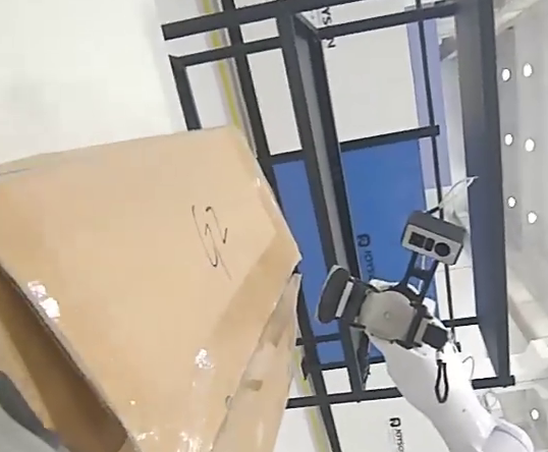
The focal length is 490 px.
Question: camera distance: the spot at pixel x=382, y=75 less than the spot at pixel x=133, y=289? (yes/no)
Answer: No

Question: The spot at pixel x=281, y=143 and the spot at pixel x=382, y=75: distance in metres?
Answer: 0.69 m

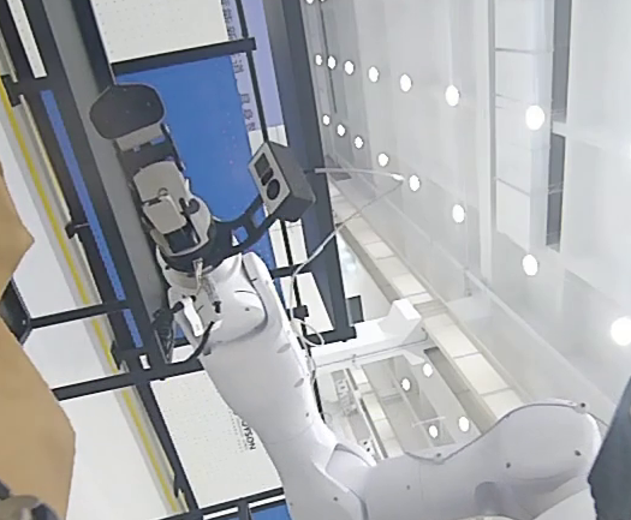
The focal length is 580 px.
Question: camera distance: the spot at pixel x=418, y=368 less than the spot at pixel x=569, y=151? (yes/no)
Answer: No

Question: The spot at pixel x=536, y=348 and the spot at pixel x=311, y=130: distance in metres?
Answer: 5.57 m

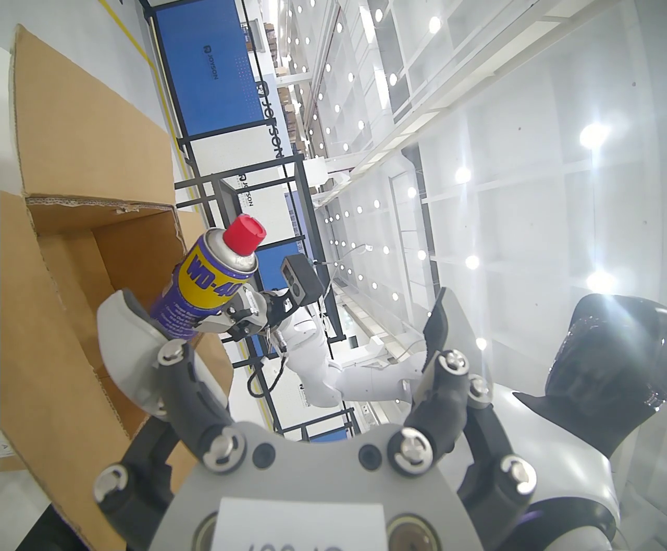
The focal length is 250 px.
Question: camera distance: the spot at pixel x=65, y=54 less than the spot at pixel x=103, y=524? (yes/no)
Answer: No

Question: The spot at pixel x=527, y=436 and the spot at pixel x=103, y=524: distance in metres?
Answer: 0.48 m

